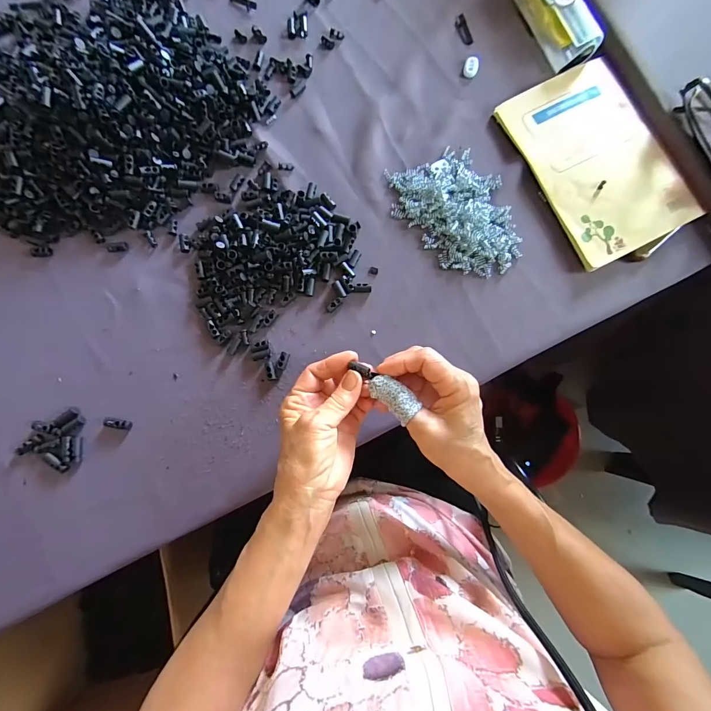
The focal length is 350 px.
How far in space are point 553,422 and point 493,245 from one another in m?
0.641

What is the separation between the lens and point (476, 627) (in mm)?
239

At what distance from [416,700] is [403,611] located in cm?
7.3

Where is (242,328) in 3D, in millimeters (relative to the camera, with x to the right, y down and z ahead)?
(-115, -27, 362)

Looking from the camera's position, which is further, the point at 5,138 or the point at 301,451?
the point at 5,138

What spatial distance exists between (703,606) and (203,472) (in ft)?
5.915

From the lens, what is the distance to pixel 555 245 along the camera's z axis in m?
0.370

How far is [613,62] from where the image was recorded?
39.0 centimetres

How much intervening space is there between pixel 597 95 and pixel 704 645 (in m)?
1.840

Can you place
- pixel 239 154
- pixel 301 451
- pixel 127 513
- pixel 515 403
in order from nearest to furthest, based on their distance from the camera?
pixel 301 451
pixel 127 513
pixel 239 154
pixel 515 403

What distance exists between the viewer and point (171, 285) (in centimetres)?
37.4

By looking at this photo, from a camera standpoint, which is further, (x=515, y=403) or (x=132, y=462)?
(x=515, y=403)

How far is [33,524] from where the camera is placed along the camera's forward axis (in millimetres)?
348

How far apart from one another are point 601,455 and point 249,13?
1.082 m

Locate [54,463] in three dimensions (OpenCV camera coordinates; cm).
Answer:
(-29.2, 10.5, 34.8)

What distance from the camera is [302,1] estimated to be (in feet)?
1.358

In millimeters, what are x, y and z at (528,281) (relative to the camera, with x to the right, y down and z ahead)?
(184, -78, 369)

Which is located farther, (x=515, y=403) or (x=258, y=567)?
(x=515, y=403)

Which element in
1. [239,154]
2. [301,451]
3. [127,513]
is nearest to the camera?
[301,451]

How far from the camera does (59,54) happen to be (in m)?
0.352

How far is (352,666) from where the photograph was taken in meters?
0.228

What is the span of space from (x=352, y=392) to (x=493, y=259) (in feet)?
0.706

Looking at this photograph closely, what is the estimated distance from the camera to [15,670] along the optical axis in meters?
0.634
